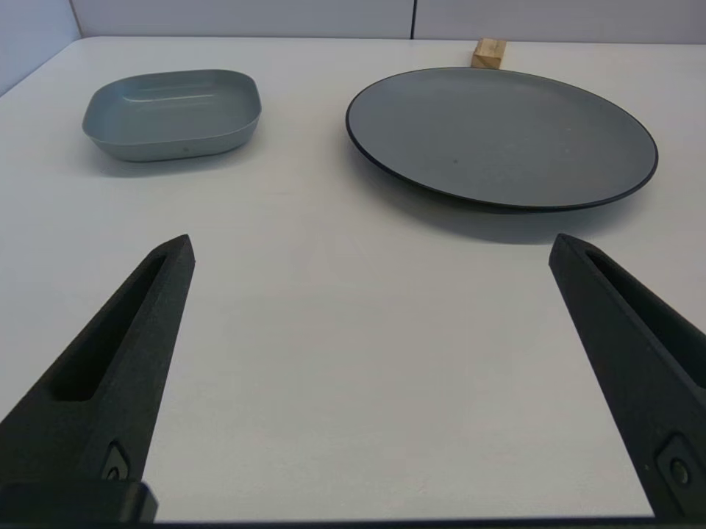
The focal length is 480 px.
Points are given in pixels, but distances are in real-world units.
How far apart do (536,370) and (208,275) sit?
0.176m

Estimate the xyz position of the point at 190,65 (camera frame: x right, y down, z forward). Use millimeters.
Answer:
(-173, -211, 500)

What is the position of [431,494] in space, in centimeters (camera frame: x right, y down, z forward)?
(3.0, 8.7, 17.8)

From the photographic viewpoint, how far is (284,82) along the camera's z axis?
1.545 ft

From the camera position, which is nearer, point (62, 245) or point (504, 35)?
point (62, 245)

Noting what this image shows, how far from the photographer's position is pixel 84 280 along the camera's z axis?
25.7cm

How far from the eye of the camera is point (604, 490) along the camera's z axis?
181 mm

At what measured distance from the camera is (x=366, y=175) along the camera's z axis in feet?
1.127

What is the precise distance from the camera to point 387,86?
409 millimetres

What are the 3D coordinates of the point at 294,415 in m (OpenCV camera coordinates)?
(-0.025, 0.064, 0.201)

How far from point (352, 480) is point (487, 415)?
0.065 meters

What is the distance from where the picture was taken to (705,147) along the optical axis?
1.274 feet

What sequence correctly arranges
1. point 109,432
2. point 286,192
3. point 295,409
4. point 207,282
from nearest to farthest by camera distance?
point 109,432 → point 295,409 → point 207,282 → point 286,192

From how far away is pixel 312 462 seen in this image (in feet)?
0.610

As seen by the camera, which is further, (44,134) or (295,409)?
(44,134)

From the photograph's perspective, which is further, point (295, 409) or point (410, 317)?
point (410, 317)

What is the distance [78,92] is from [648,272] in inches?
19.42

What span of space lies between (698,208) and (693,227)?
26 millimetres

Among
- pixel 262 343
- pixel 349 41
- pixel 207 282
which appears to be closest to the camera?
pixel 262 343

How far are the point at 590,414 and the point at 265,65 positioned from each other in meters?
0.453

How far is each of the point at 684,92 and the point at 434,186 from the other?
350 millimetres

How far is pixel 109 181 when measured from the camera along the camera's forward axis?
0.330 meters

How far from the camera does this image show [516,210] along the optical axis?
280mm
